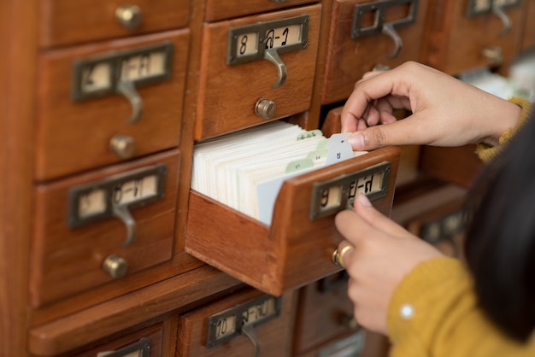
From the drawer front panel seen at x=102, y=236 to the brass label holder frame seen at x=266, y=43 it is 0.8 ft.
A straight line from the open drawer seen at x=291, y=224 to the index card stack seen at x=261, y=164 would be 0.3 ft long.
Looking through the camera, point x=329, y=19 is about 4.6 ft away.
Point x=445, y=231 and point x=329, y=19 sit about 1.7 ft from each other.
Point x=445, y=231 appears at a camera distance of 6.0 ft.
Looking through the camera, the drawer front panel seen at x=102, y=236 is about 4.0 ft away.
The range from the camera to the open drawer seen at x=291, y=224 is 4.0 ft.
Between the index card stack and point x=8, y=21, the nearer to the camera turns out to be point x=8, y=21.
